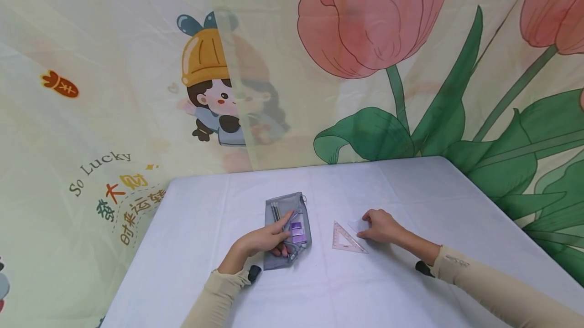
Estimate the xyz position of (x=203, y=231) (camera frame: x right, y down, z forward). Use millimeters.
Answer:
(-247, 207, 588)

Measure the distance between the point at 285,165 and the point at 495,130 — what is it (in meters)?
0.64

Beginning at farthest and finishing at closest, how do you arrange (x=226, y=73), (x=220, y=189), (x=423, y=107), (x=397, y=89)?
(x=220, y=189) → (x=423, y=107) → (x=397, y=89) → (x=226, y=73)

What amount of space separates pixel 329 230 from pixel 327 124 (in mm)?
331

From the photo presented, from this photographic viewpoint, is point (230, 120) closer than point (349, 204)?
Yes

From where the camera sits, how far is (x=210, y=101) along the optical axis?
0.56m

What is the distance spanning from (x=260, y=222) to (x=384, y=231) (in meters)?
0.32

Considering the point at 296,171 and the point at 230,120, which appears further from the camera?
the point at 296,171

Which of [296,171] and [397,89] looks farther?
[296,171]

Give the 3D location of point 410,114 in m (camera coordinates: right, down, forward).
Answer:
(0.340, -0.161, 0.623)

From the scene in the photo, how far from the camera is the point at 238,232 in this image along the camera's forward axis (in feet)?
1.92

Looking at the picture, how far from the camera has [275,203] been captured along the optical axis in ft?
2.12

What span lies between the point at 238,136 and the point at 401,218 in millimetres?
535

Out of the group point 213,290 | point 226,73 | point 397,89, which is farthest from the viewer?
point 397,89

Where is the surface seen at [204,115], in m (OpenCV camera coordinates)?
(-0.245, -0.149, 0.593)

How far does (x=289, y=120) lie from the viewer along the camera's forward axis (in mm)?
601

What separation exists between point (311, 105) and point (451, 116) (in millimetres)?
479

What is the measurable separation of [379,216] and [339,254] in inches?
5.61

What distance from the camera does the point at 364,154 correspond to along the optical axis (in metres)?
0.74

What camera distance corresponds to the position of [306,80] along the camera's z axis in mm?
513

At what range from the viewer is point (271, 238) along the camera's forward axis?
1.525ft

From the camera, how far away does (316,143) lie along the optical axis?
685 mm

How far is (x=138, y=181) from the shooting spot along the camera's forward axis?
66.3cm
